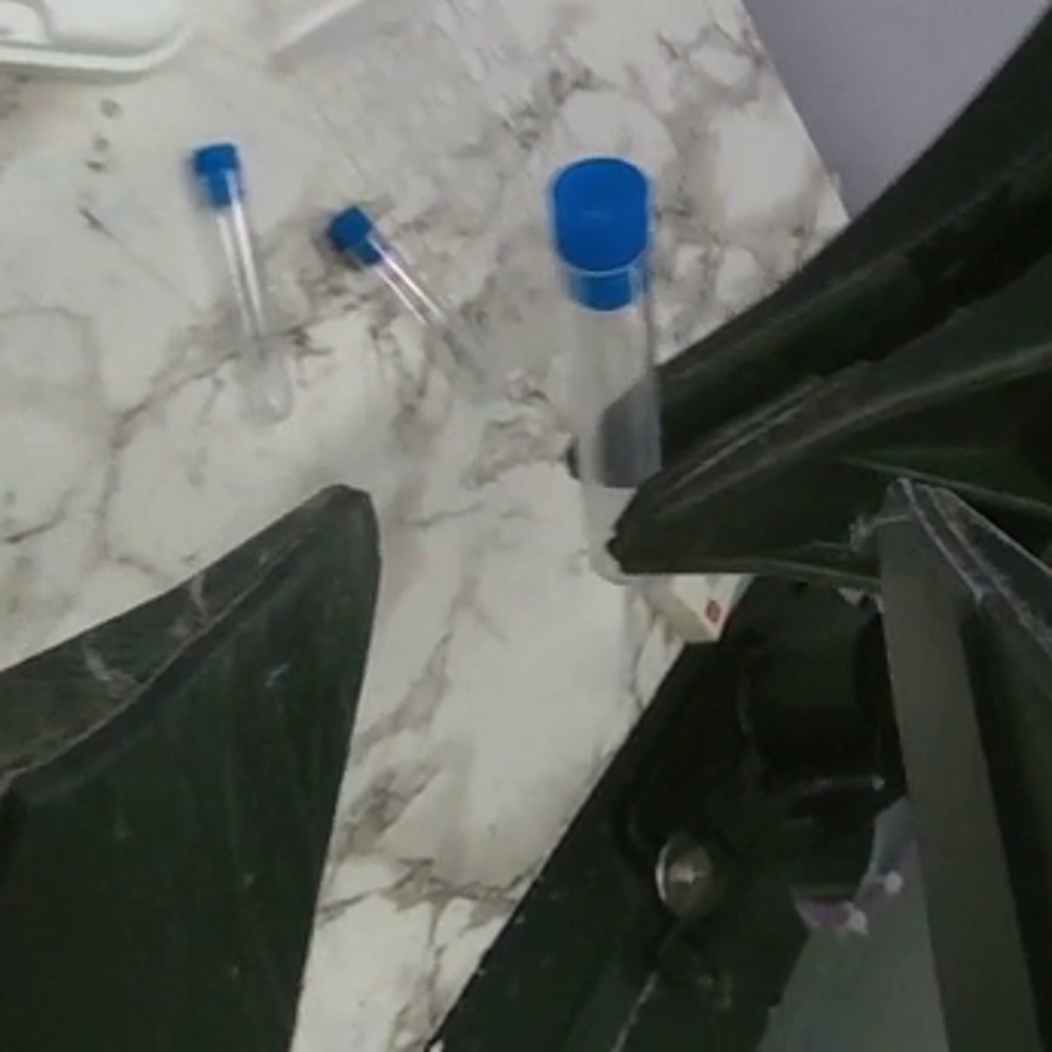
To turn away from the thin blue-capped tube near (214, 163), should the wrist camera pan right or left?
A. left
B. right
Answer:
B.
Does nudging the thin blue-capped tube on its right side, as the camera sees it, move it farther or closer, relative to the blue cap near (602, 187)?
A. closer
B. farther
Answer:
B.
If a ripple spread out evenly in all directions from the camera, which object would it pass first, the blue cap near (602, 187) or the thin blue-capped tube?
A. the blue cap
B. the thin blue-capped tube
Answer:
A.
